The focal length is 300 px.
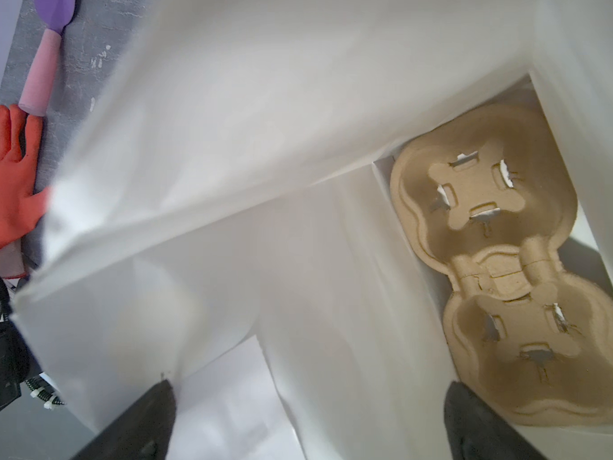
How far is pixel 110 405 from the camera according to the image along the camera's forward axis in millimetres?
85

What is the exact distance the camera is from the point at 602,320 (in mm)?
171

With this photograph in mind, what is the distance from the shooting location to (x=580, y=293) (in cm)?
17.2

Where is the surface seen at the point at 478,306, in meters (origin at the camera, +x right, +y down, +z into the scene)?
(0.105, 0.044, 0.183)

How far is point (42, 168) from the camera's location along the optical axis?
421 millimetres

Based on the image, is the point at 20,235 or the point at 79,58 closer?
the point at 79,58

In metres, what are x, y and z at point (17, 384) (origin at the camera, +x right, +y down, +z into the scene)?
(-0.293, 0.147, 0.309)

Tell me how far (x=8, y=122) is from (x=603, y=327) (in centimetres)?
65.4

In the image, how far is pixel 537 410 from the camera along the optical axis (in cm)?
18.6

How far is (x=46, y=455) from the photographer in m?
0.446

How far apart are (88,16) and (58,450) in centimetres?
56.3

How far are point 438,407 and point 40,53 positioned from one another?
1.809 ft

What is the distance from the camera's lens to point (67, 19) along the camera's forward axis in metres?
0.389

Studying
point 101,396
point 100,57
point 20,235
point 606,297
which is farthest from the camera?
point 20,235

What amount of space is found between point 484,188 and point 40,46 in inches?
20.70

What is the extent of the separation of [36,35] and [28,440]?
1.791ft

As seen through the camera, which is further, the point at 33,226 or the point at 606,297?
the point at 33,226

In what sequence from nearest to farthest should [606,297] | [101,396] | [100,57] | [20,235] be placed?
[101,396]
[606,297]
[100,57]
[20,235]

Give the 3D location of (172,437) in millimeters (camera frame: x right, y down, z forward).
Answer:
(-42, 61, 96)

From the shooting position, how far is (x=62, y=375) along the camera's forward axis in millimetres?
81

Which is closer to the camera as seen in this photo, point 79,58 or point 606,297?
point 606,297

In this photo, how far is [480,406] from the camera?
0.080 meters

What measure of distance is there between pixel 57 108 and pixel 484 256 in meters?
0.525
